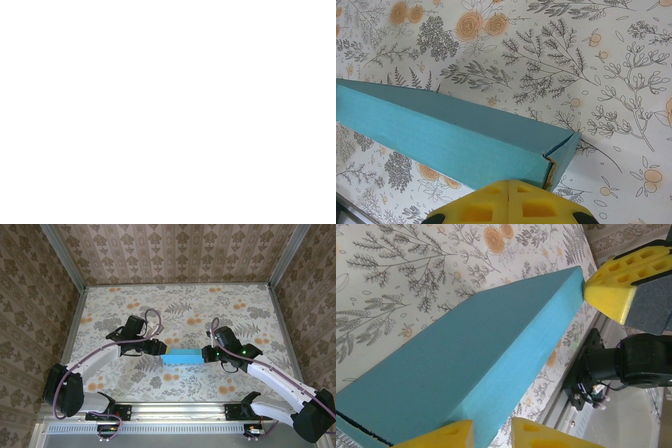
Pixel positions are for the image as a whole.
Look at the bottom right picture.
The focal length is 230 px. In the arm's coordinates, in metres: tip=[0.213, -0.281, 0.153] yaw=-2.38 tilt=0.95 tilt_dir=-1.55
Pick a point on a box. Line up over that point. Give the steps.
Box: pixel (461, 362)
Going straight down, the gripper lands at: (377, 409)
Offset right in the picture: about 0.009 m
Offset up in the picture: about 0.031 m
Picture right, in the arm's axes = (cos(yaw), sin(yaw)) = (cos(-2.38), sin(-2.38)) = (-0.724, -0.690)
Picture up, in the arm's axes = (-sin(yaw), cos(yaw)) = (0.690, -0.724)
Move = offset right * picture right + offset up * picture up = 0.009 * (-0.724, -0.690) + 0.031 * (0.690, -0.724) = (0.015, -0.029) m
New position = tip + move = (0.213, -0.281) + (0.015, -0.029) = (0.228, -0.310) m
Length of the move = sqrt(0.015^2 + (-0.029)^2) = 0.033 m
Already lined up (within 0.02 m)? 0.033 >= 0.02, so no
